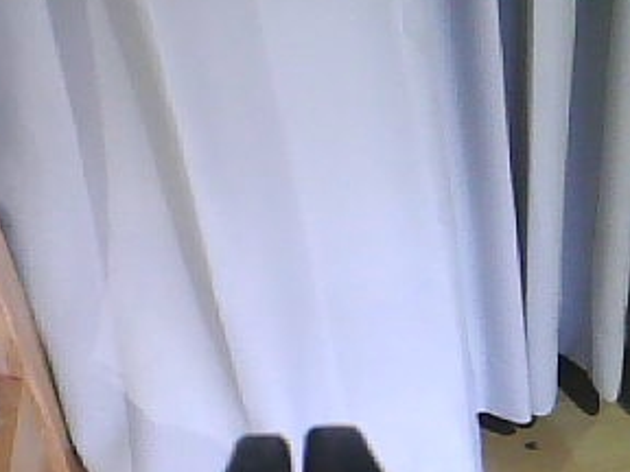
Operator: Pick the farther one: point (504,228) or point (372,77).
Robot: point (504,228)
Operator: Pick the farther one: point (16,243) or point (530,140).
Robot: point (530,140)
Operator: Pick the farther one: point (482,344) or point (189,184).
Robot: point (482,344)
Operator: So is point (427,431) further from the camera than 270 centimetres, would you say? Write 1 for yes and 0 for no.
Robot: 0
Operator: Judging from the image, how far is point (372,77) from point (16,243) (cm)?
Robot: 34.8
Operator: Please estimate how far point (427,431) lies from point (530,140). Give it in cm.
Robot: 31.5
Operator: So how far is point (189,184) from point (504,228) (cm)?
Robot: 40.5
